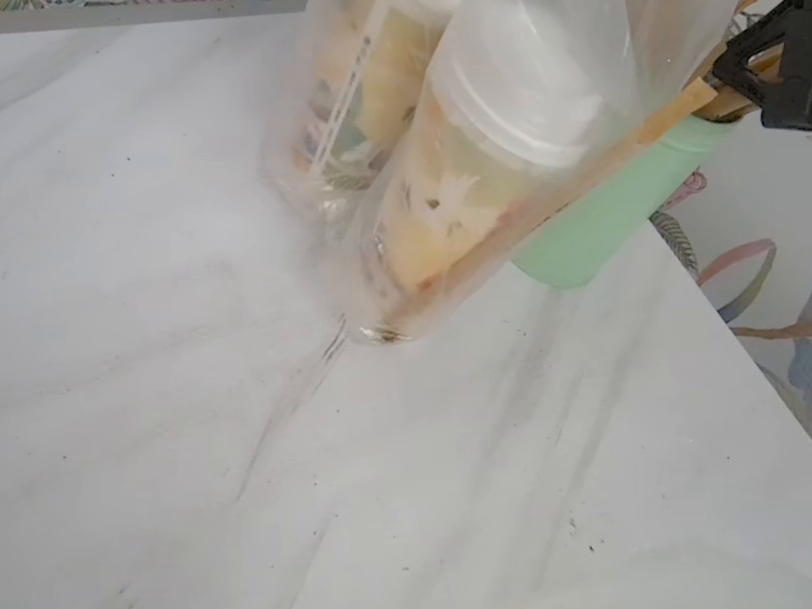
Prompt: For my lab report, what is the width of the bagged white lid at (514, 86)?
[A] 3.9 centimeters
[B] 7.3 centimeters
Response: B

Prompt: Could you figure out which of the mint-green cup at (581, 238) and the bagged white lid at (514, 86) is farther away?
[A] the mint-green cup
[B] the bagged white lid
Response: A

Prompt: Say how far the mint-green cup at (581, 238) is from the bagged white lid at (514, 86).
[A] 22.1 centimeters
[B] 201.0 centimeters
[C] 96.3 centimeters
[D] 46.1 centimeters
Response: A

